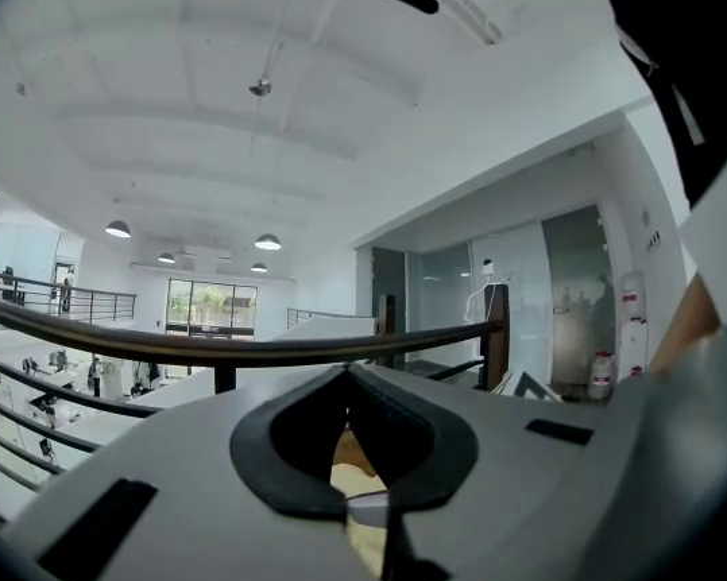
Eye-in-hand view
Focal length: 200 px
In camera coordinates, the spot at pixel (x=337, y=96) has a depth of 1.88 meters.
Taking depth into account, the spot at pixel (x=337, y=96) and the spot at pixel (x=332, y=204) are 2.27 meters apart.
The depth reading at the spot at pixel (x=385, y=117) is 2.27 meters.
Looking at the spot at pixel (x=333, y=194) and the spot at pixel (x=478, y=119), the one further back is the spot at pixel (x=333, y=194).
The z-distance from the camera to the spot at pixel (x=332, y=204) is 4.05 meters.
